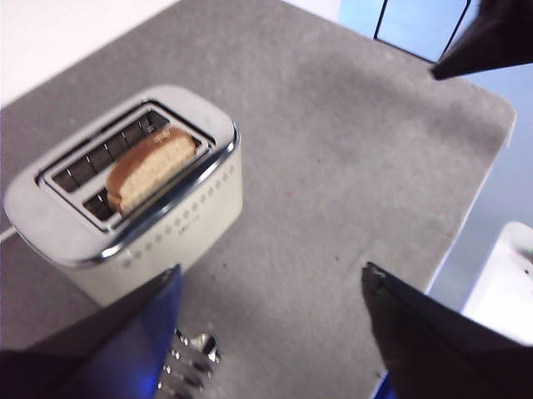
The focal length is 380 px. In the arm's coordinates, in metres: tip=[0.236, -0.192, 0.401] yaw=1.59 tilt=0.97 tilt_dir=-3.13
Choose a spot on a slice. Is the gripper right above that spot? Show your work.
Slice: at (151, 166)
Going straight down, the gripper lands: below the image
Gap right in the image ≈ -0.127 m
Gap up in the image ≈ 0.204 m
Image right, in the arm's axes = (cos(yaw), sin(yaw)) = (cos(1.59), sin(1.59)) = (-0.019, 1.000)
Image up, in the arm's axes = (-sin(yaw), cos(yaw)) = (-1.000, -0.019)
Move = gap right × image right + gap up × image up = -0.127 × (-0.019, 1.000) + 0.204 × (-1.000, -0.019) = (-0.202, -0.131) m
New position = tip + move = (0.236, -0.192) + (-0.202, -0.131) = (0.034, -0.323) m
Length of the move = √((-0.202)² + (-0.131)²) = 0.241 m
Lined up (within 0.02 m)? 0.241 ≥ 0.02, so no
